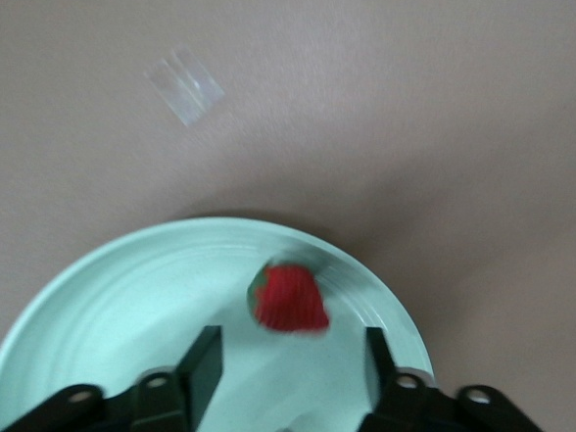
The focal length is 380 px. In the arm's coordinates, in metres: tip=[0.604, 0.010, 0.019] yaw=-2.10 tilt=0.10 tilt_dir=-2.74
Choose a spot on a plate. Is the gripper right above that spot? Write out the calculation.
Plate: at (118, 295)
Going straight down, the gripper lands at: (292, 339)
Offset right in the picture ≈ -0.080 m
Offset up in the picture ≈ 0.019 m
Picture right, in the arm's axes = (cos(yaw), sin(yaw)) = (cos(-2.10), sin(-2.10)) = (-0.505, -0.863)
Picture up, in the arm's axes = (-sin(yaw), cos(yaw)) = (0.863, -0.505)
Move = offset right × picture right + offset up × picture up = -0.080 × (-0.505, -0.863) + 0.019 × (0.863, -0.505) = (0.057, 0.059) m
New position = tip + move = (0.604, 0.010) + (0.057, 0.059) = (0.661, 0.069) m
Length of the move = √(0.057² + 0.059²) = 0.082 m
Lined up (within 0.02 m)? 0.082 ≥ 0.02, so no
